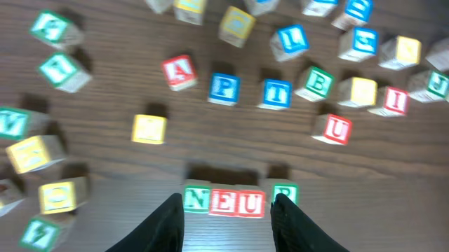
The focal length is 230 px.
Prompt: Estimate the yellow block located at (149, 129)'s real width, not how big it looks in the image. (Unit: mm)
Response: 33

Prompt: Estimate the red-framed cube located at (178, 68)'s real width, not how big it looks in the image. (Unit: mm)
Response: 33

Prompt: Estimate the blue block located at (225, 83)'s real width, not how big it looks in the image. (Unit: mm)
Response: 32

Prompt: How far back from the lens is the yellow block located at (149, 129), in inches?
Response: 9.7

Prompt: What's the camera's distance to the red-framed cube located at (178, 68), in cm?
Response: 25.2

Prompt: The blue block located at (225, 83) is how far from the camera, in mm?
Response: 257

